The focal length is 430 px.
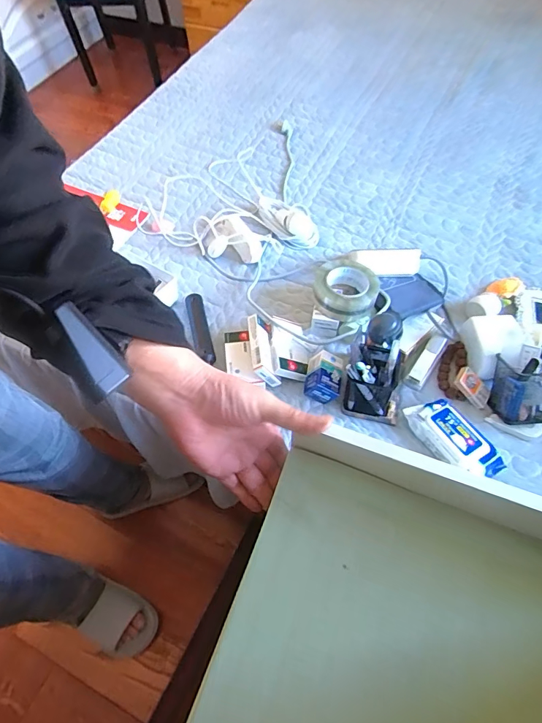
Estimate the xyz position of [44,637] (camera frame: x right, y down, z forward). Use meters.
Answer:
(-0.508, 0.617, 0.962)

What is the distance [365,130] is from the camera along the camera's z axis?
3.915 feet

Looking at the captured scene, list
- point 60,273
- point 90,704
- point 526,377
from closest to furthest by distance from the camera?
point 60,273, point 526,377, point 90,704

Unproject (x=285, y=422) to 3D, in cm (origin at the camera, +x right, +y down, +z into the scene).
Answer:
(1.2, 5.0, 35.5)

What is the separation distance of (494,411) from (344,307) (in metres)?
0.311

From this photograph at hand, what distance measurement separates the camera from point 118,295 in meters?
0.328

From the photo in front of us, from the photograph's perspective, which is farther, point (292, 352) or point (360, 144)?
point (360, 144)

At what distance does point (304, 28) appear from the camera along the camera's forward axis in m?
1.422

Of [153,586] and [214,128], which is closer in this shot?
[153,586]

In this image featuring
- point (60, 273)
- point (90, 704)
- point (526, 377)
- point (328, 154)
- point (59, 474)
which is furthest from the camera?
point (328, 154)

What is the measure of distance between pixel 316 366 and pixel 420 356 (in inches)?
7.43

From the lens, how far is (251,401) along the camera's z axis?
0.358 m

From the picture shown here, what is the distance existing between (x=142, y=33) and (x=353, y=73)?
1.298 meters

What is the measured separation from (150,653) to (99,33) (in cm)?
265.6

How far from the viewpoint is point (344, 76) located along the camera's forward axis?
1.338 m

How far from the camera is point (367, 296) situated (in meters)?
0.785

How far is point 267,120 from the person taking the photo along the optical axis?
1208 millimetres

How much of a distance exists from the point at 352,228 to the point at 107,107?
1.656 meters

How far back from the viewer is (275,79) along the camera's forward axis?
1.321 meters

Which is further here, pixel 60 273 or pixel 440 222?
pixel 440 222

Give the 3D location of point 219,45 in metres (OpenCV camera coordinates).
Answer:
(-0.162, -0.993, 1.350)

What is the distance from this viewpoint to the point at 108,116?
202.8cm

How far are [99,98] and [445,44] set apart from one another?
151.6cm
